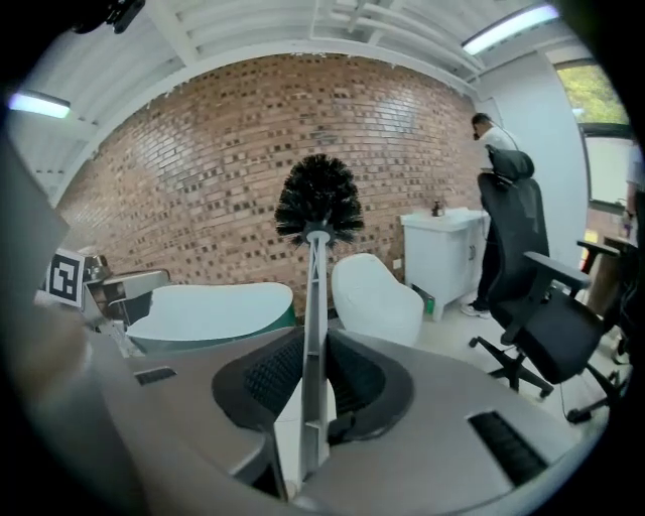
Query: Which of the toilet located at <378, 292> and the bathtub located at <211, 302> is at the greater distance from the camera?
Result: bathtub
Query: How far away from the viewer does point <205, 300> sit in m? Just the number.
Result: 1.060
Query: Range to point <438, 210> in m? Just the number.
Result: 1.222
Query: Can you estimate how far the bathtub located at <211, 302> is from point <224, 277> in m? Just the number.
Result: 0.240
Query: So how far away from us is point <204, 231> in this picture in m? Just the number.
Result: 1.063
Query: How far from the toilet located at <378, 292> is point <205, 300> in m? Just the number.
Result: 1.340
Query: Measure how far point <204, 231> and point <383, 138> are from each other. Give it in m. Just the number.
Result: 1.718
Query: Work out how far point <205, 142> is from the camera's viewpoint. Give it in m. Just the number.
Result: 0.881
